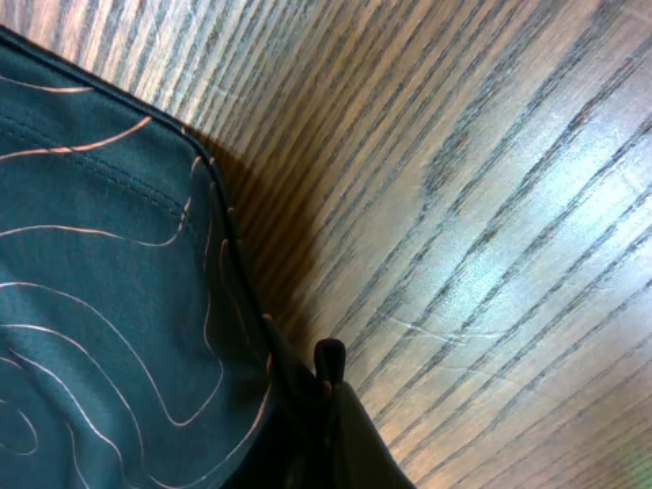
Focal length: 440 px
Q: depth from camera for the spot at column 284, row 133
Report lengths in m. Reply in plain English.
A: Approximately 0.10 meters.
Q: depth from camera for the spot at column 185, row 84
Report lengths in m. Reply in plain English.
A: Approximately 0.09 meters.
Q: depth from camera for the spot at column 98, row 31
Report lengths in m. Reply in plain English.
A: Approximately 0.09 meters.
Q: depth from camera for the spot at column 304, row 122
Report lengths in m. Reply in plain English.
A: Approximately 0.10 meters.
